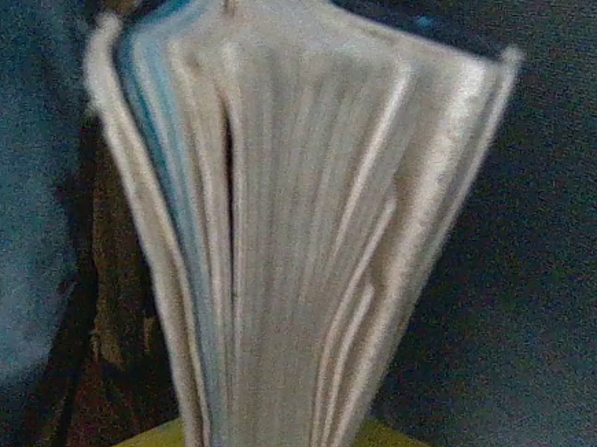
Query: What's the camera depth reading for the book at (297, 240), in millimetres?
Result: 54
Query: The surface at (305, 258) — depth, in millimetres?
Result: 55
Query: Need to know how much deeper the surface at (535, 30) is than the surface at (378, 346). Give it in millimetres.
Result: 52
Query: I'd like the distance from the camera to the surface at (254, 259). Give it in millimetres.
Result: 53
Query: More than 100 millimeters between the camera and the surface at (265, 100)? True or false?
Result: false
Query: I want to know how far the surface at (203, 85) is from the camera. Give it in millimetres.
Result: 49
